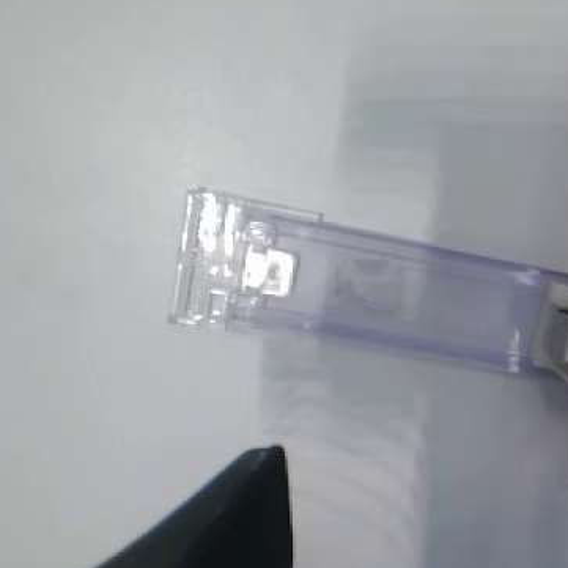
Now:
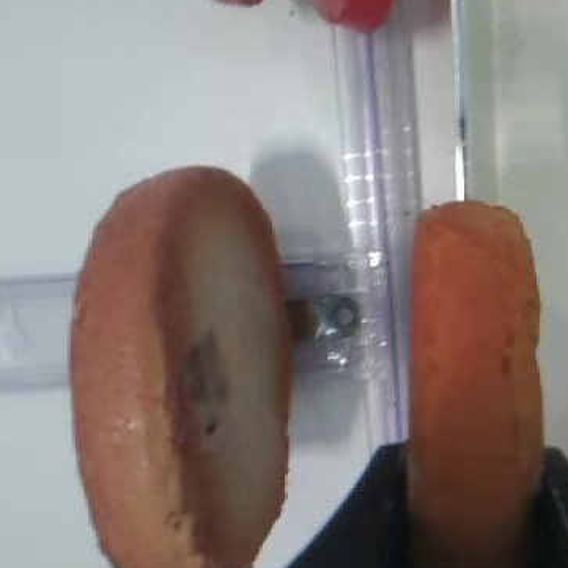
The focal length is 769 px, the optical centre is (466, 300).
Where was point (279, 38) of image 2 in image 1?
out of view
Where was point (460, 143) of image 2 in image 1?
out of view
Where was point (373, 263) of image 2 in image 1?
out of view
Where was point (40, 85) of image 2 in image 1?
[500, 72]
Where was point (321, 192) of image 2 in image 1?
out of view
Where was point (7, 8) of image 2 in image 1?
out of view
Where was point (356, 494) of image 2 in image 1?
on the gripper
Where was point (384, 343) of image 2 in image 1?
out of view
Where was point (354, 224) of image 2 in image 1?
out of view
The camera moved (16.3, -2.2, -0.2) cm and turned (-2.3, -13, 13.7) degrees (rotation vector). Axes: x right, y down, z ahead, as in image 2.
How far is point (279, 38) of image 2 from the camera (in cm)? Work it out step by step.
Match in image 1: out of view, so can't triangulate
Estimated depth ~ 21.5 cm
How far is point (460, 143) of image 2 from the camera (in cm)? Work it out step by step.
Match in image 1: out of view, so can't triangulate
Estimated depth ~ 21.9 cm
